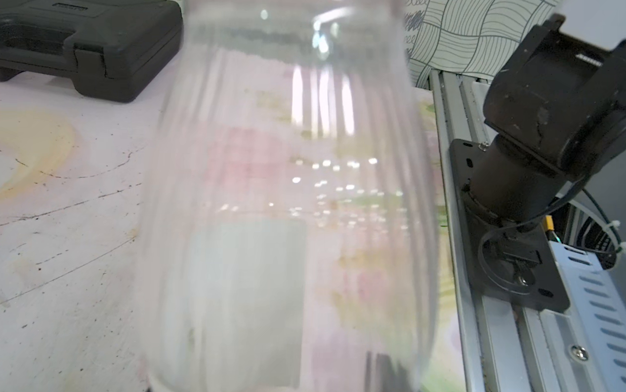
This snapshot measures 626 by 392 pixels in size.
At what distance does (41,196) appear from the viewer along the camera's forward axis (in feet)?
0.888

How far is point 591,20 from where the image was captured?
0.225 m

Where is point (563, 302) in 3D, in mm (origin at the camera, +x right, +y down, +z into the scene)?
(191, 77, 282)

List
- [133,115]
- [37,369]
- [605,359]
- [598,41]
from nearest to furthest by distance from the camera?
[37,369], [598,41], [605,359], [133,115]

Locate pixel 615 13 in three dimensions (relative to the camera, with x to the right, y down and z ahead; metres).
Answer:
(0.180, -0.103, 0.217)

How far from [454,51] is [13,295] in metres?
0.627

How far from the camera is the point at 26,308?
20.7cm

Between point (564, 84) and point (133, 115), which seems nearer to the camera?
point (564, 84)

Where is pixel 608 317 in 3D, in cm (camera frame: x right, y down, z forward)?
(22.9, 8.9, 28.9)

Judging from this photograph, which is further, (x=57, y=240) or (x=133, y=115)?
(x=133, y=115)

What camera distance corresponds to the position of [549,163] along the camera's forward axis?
24.9 centimetres

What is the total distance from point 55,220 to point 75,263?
0.165ft

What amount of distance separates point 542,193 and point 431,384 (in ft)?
0.563

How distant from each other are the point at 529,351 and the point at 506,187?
118 mm

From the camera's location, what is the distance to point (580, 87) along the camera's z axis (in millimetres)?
225

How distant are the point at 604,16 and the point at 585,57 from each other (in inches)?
0.89

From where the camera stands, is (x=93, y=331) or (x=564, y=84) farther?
(x=564, y=84)

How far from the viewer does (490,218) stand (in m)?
0.320

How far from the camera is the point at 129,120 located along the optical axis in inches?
14.26

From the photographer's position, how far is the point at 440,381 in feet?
0.761

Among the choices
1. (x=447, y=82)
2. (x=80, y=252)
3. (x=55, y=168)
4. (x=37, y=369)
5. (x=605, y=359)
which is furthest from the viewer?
(x=447, y=82)

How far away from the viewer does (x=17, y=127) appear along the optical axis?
0.324 metres

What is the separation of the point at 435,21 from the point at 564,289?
0.413 m
